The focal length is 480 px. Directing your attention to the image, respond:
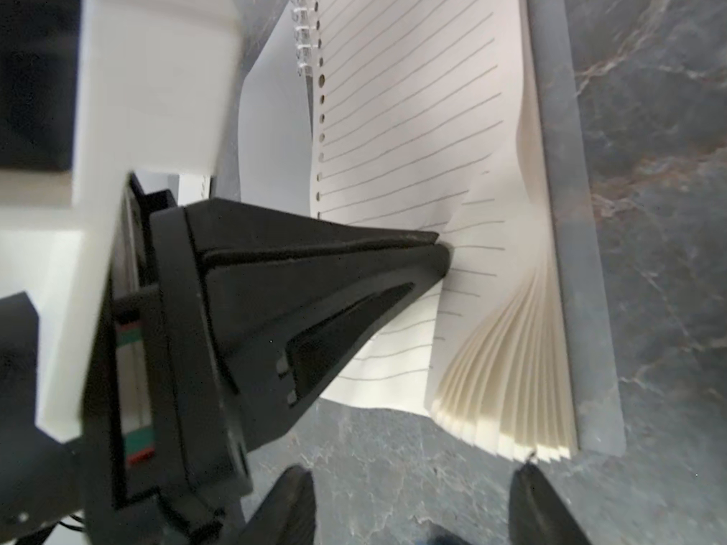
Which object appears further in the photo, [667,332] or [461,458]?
[461,458]

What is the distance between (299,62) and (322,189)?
75 mm

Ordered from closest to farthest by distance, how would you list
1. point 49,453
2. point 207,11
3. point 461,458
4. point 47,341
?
point 207,11 → point 47,341 → point 49,453 → point 461,458

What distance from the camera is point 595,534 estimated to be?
0.412 ft

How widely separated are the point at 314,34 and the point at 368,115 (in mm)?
86

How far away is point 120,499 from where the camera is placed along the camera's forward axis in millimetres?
101

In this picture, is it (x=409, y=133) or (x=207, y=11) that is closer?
(x=207, y=11)

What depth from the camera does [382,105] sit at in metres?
0.202

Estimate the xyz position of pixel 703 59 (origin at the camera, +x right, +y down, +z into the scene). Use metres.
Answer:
(0.074, -0.043, 0.093)

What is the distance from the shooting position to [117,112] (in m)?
0.068

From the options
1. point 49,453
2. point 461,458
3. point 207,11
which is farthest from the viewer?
point 461,458

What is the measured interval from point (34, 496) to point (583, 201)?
0.148 metres

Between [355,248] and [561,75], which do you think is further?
[355,248]

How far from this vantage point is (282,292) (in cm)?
13.1

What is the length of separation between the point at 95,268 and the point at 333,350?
8.8cm

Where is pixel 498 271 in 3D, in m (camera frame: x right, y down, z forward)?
(0.042, -0.001, 0.146)

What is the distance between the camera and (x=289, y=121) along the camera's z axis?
304 mm

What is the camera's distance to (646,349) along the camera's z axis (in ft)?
0.359

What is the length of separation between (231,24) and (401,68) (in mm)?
137

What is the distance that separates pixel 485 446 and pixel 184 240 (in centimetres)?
9.5

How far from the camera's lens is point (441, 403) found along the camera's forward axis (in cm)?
13.6

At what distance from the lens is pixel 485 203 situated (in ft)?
0.492

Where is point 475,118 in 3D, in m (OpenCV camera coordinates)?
(0.037, -0.048, 0.152)
